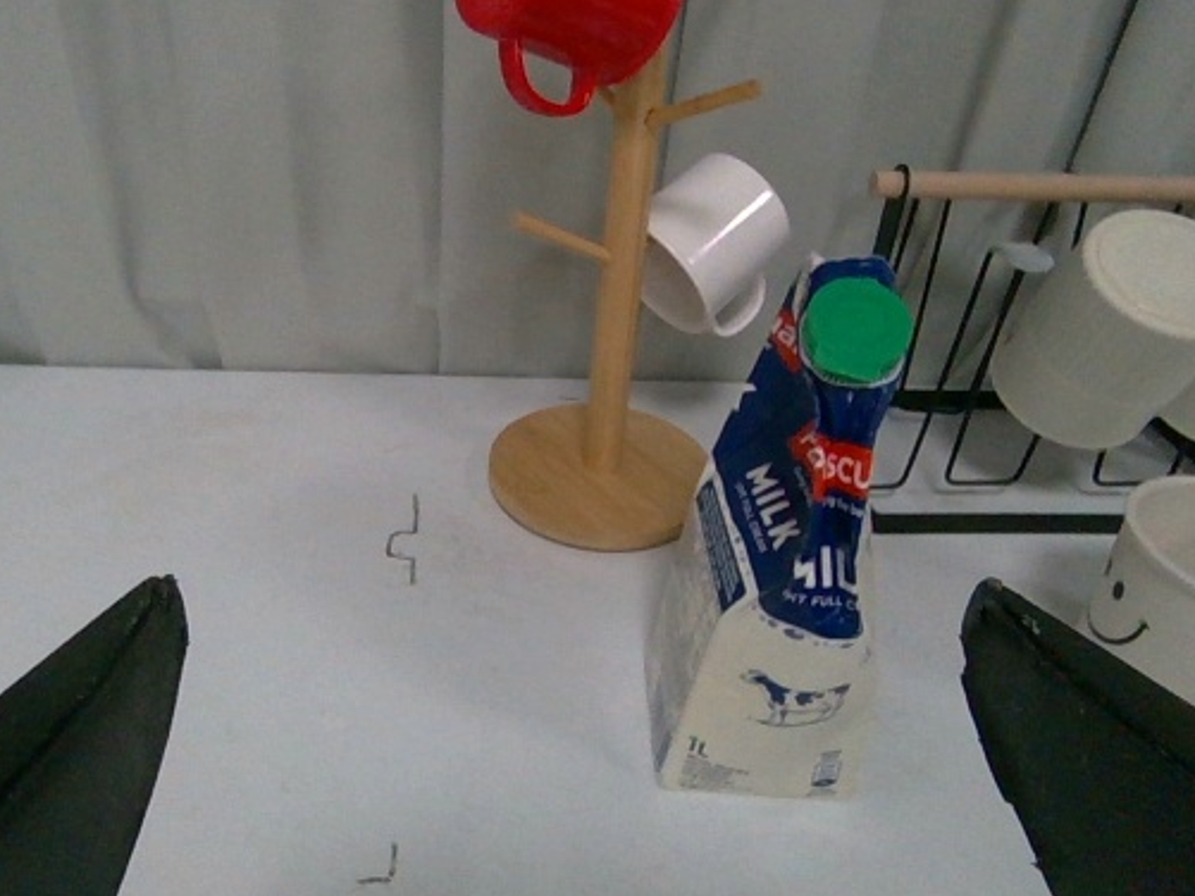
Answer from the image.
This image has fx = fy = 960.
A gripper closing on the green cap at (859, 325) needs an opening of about 0.03 metres.
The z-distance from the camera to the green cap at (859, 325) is 0.28 metres.
